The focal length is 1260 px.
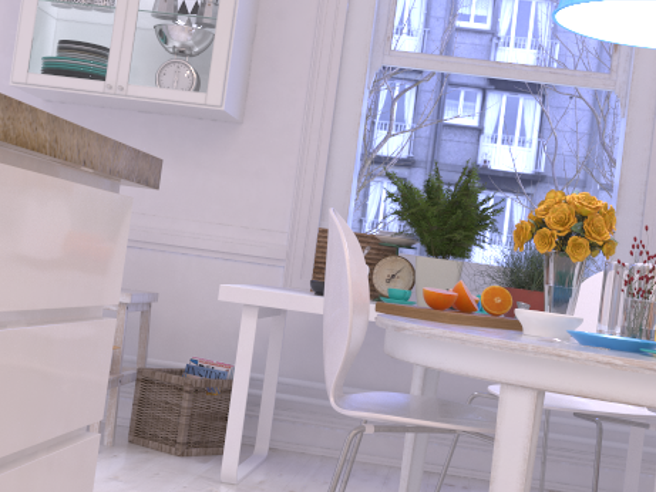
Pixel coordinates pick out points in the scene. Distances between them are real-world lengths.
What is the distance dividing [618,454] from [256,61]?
2055 mm

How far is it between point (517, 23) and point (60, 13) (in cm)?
179

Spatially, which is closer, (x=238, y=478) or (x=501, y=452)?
(x=501, y=452)

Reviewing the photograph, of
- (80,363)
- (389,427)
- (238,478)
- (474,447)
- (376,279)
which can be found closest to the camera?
(80,363)

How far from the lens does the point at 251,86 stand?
4981mm

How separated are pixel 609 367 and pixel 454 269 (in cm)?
212

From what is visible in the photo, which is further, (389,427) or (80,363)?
(389,427)

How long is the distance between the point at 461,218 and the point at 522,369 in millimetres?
2043

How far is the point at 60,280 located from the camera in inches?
56.9

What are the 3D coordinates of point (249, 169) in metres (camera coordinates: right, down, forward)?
(-0.31, -0.30, 4.97)

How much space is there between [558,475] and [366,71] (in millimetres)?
1720

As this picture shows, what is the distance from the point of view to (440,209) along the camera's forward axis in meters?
4.28

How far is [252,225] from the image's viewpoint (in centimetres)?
496

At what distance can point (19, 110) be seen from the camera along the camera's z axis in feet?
4.09

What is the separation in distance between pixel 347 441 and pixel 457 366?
0.27 meters

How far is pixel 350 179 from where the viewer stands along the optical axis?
4965 mm

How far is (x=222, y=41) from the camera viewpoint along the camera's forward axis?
4.60m

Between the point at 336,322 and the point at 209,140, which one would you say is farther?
the point at 209,140

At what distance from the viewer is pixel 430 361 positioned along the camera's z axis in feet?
7.97

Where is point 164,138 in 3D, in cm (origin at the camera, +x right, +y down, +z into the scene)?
(-65, -43, 501)

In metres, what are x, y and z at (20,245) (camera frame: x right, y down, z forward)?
(-0.32, 0.00, 1.30)

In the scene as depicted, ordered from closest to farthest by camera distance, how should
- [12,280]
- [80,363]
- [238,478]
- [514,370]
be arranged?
[12,280] → [80,363] → [514,370] → [238,478]

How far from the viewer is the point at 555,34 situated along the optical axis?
501cm
